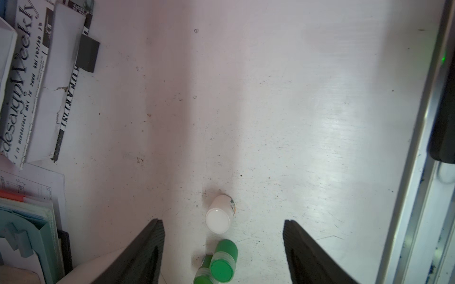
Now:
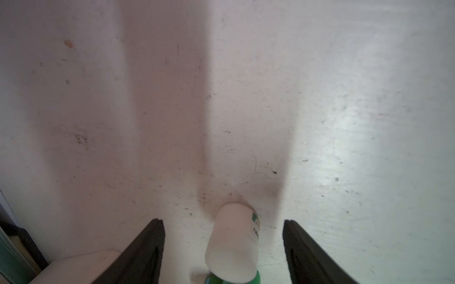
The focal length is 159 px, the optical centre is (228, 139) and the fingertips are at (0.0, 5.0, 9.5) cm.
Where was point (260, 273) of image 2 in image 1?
[238, 248]
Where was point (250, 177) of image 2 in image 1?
[230, 179]
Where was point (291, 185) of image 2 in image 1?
[249, 182]
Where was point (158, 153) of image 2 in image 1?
[183, 167]
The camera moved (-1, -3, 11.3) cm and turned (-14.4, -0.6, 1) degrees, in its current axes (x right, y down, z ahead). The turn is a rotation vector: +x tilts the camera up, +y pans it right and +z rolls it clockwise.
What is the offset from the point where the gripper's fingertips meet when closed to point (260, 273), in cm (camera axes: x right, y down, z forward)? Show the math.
Match in image 1: (238, 248)
Lens distortion: small
With the camera's turn undone = (238, 248) rotated by (14.4, 0.6, -1) degrees = (240, 197)
Disparity in y = 197 - 273 = -76 px
Pixels from centre = 197 - 139 = 58 px
Depth = (focal length * move down - pixels from centre * move ahead) / disparity = (159 * (-3) - 58 * 11.3) / (-76) = (-477 - 655.4) / (-76) = -1132.4 / (-76) = 14.9 cm
Right of the camera ~ 3.0 cm
Down from the camera ~ 11.8 cm
Offset = (right, down, depth) - fingertips = (3.0, 11.8, 14.9) - (0.0, 5.0, 9.5) = (3.0, 6.8, 5.4) cm
Would the fingertips close on that exact spot? no
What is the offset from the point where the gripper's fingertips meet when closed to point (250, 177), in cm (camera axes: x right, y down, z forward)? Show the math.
Match in image 1: (230, 179)
Lens distortion: small, but non-square pixels can throw off triangulation
Depth ~ 10.9 cm
Right of the camera ~ 1.6 cm
Down from the camera ~ 2.4 cm
Offset = (right, down, depth) - fingertips = (1.6, 2.4, 10.9) - (0.0, 5.0, 9.5) = (1.6, -2.6, 1.4) cm
Would the fingertips close on that exact spot? no
